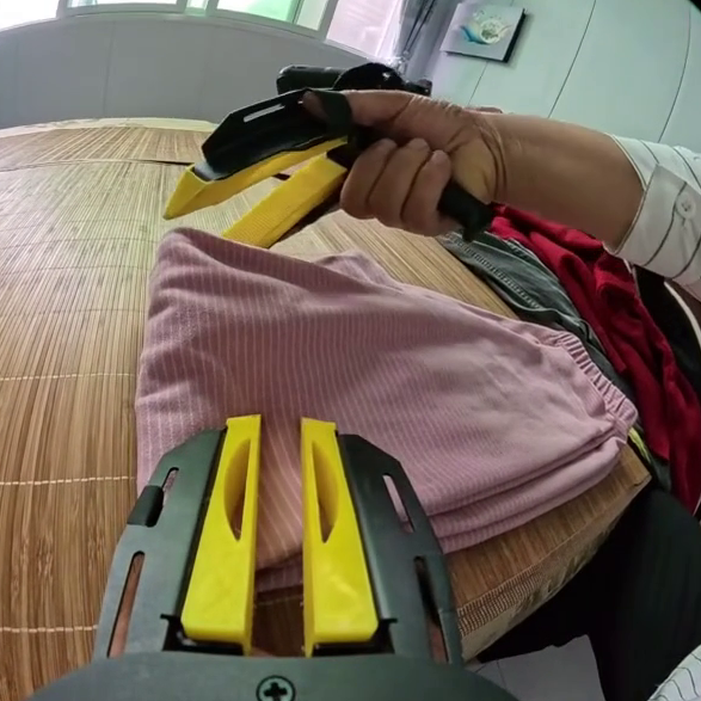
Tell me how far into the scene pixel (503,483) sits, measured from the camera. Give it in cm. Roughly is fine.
22 cm
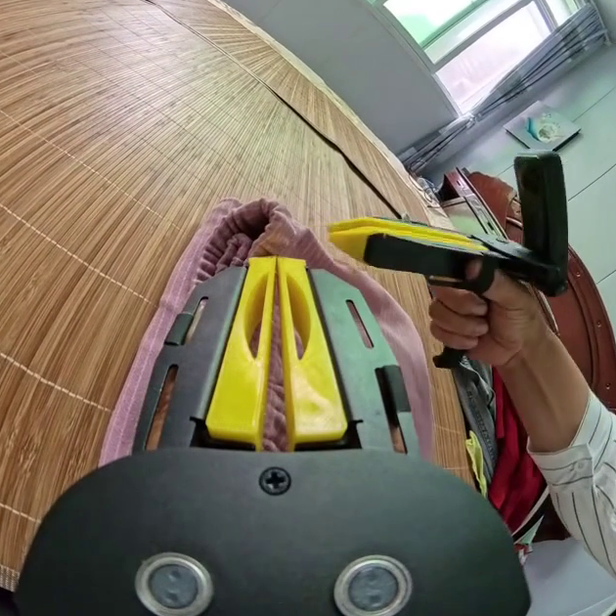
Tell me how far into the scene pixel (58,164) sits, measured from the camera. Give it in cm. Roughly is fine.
13 cm
